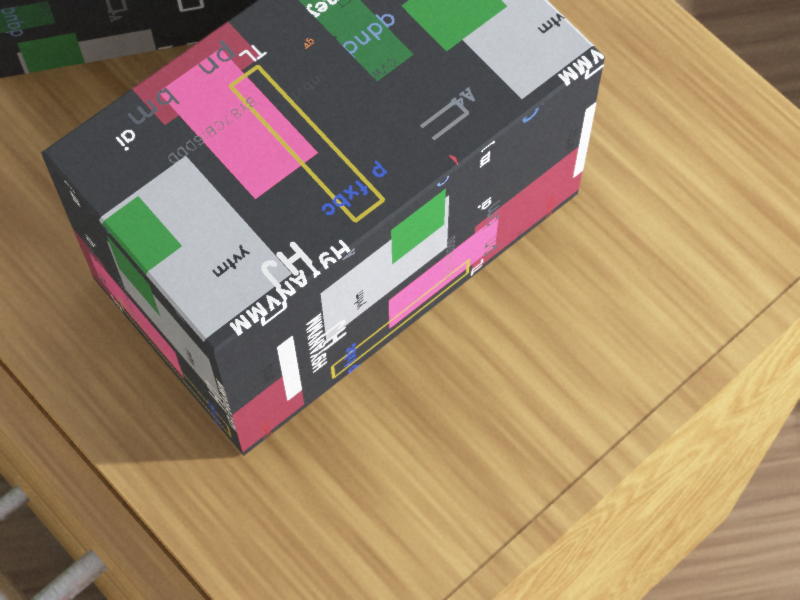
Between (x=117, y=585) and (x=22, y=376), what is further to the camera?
(x=117, y=585)

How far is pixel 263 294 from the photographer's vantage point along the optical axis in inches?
15.21

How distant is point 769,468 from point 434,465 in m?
0.35

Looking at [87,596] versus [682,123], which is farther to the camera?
[87,596]

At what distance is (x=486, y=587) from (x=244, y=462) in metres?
0.07

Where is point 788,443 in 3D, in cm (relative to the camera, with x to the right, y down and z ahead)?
(17.2, 6.4, 76.2)

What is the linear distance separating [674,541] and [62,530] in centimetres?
23.1

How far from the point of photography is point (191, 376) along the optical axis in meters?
0.43

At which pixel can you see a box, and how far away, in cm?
(322,184), 39.7 cm

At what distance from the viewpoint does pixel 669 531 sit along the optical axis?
2.035 feet

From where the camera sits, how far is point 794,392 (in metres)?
0.58

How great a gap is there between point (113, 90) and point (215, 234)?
118 millimetres

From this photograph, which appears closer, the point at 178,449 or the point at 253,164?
the point at 253,164

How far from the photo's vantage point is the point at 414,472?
448 mm

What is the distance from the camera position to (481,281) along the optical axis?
0.47 meters

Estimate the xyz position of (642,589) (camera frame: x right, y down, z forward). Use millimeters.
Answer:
(100, 119, 709)

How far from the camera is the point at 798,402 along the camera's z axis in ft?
2.52

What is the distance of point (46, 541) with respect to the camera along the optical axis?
29.40 inches
